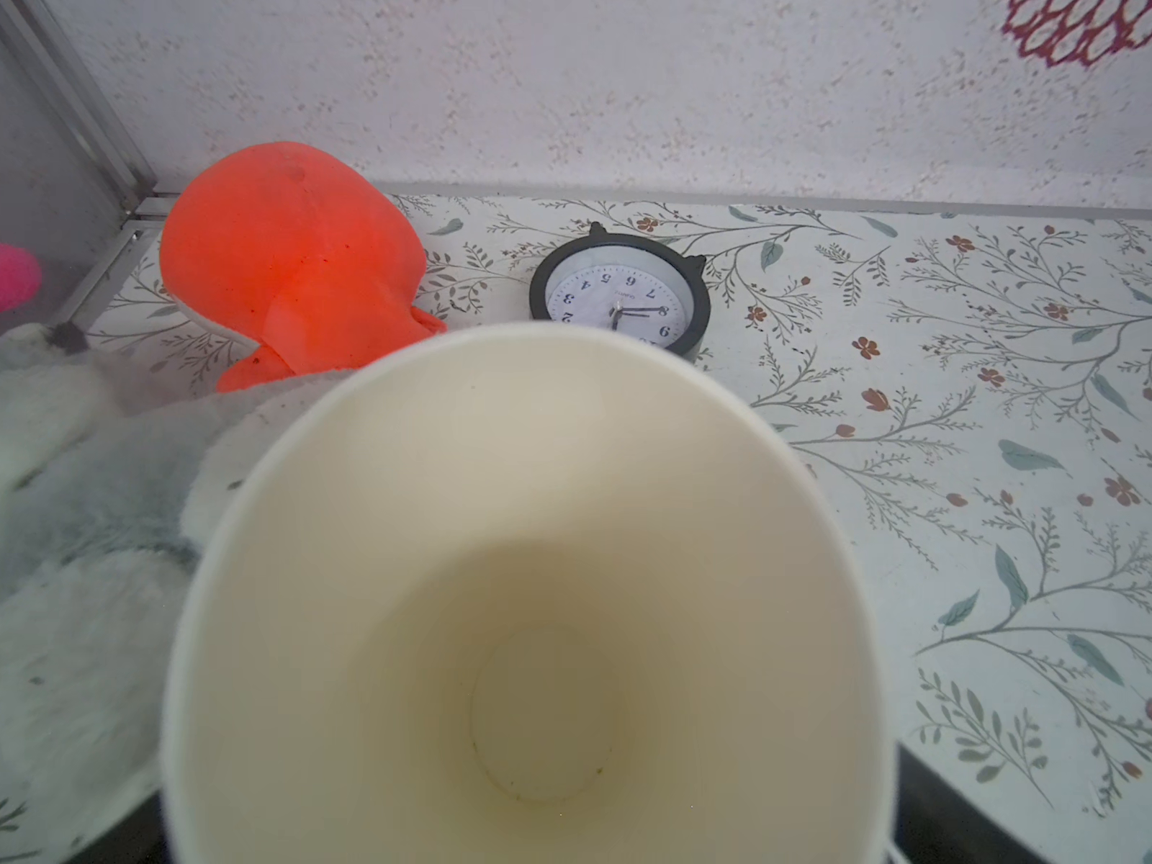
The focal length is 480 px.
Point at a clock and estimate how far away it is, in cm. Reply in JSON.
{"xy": [617, 283], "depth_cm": 28.1}
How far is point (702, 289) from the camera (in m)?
0.271
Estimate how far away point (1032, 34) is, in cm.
33.0
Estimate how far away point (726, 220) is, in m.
0.362
